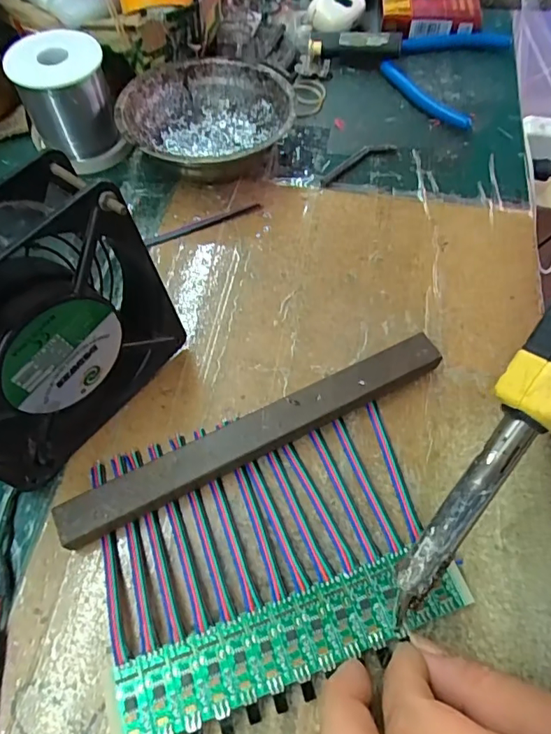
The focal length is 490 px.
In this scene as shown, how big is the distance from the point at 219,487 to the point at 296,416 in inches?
2.15

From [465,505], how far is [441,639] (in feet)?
0.237

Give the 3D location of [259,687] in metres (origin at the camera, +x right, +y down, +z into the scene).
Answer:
(-0.007, 0.136, 0.209)

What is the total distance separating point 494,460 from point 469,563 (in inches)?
2.79

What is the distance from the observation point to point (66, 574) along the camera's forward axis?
0.237 m

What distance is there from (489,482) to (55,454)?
0.207 m

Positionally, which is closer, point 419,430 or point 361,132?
point 419,430

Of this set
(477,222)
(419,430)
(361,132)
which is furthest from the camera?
(361,132)

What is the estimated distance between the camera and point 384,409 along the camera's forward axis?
0.279 m

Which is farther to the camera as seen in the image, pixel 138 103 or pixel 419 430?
pixel 138 103

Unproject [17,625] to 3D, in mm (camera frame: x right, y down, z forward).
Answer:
(-119, 119, 227)

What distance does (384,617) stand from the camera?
0.222m

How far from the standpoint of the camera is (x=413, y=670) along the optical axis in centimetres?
18.9

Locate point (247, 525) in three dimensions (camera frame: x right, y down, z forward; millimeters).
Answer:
(-14, 80, 247)

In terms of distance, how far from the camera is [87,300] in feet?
0.705

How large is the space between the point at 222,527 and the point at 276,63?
0.397 meters

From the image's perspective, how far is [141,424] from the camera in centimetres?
27.3

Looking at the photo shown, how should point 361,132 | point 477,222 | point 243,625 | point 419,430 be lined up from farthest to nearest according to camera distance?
point 361,132
point 477,222
point 419,430
point 243,625

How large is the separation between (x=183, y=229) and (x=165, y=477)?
18.3 cm

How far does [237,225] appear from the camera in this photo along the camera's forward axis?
349 millimetres

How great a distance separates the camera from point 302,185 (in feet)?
1.234

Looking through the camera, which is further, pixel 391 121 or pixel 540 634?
pixel 391 121

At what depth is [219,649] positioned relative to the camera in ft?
0.707
